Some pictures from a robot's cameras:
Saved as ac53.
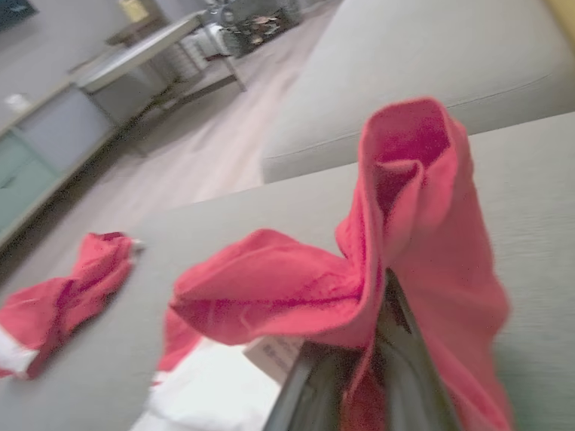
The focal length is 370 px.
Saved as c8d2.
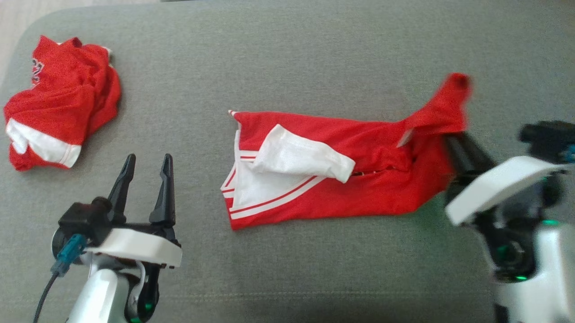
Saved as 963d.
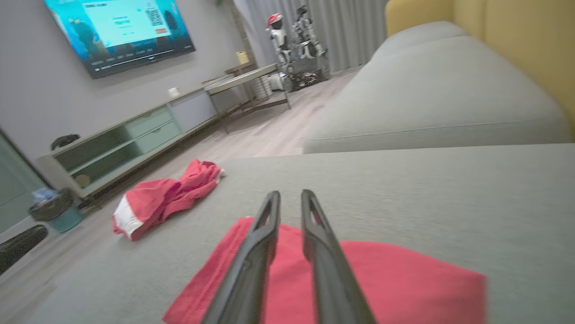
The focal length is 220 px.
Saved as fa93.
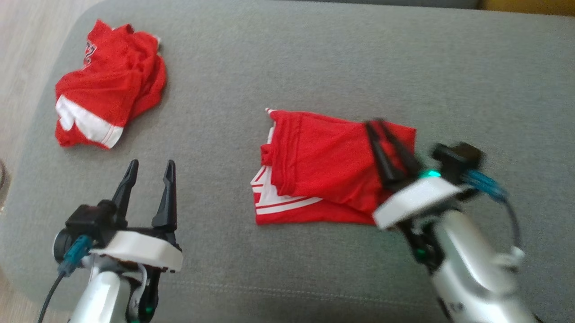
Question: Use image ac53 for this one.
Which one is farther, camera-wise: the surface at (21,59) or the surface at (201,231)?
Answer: The surface at (21,59) is more distant.

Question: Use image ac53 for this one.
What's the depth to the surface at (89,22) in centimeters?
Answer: 316.5 centimetres or so.

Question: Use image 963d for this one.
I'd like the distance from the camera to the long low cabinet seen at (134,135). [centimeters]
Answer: 188.2 centimetres, roughly.

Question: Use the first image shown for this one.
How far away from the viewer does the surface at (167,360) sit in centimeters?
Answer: It's about 31.6 centimetres away.

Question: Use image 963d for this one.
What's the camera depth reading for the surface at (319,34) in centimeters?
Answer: About 337.6 centimetres from the camera.

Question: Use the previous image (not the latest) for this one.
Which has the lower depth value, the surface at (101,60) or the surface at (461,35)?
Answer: Going with the surface at (461,35).

